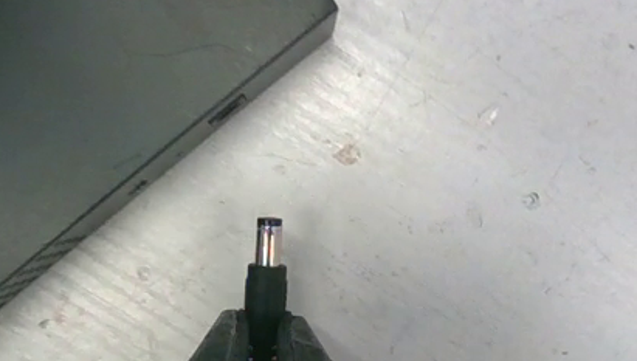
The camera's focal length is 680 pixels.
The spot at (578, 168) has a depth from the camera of 157 mm.
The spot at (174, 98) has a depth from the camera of 130 mm.
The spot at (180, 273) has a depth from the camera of 154 mm.
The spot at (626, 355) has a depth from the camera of 158 mm.
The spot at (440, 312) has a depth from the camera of 156 mm.
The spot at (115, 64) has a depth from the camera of 129 mm.
